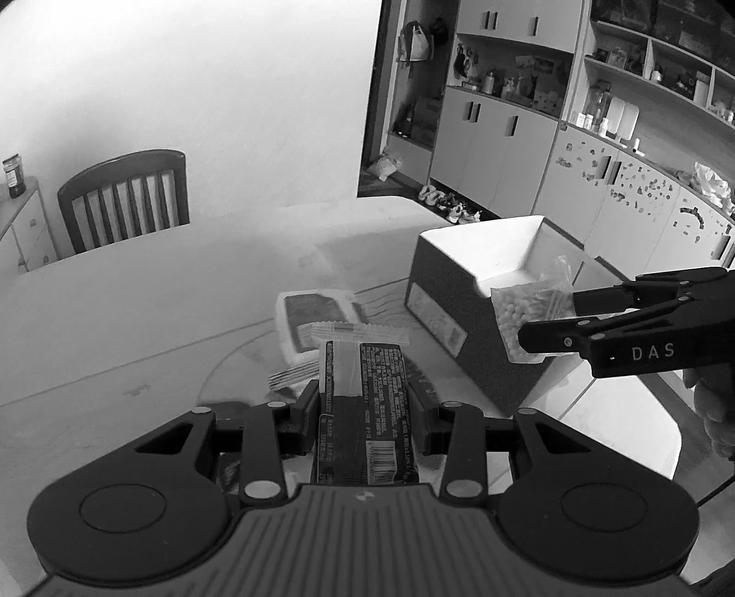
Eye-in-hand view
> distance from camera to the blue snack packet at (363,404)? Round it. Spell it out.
Thirteen centimetres.
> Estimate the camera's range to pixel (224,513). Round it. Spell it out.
Five centimetres.
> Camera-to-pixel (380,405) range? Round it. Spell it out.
Thirteen centimetres.
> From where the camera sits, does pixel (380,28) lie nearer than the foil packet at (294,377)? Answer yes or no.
No.
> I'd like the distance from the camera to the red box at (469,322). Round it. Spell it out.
Thirty-five centimetres.
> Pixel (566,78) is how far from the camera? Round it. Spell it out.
One hundred sixty-one centimetres.
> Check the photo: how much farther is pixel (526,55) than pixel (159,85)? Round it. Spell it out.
One hundred one centimetres.
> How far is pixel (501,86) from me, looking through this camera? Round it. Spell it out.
Two hundred three centimetres.
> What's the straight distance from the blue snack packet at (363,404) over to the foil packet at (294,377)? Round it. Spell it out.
Eighteen centimetres.
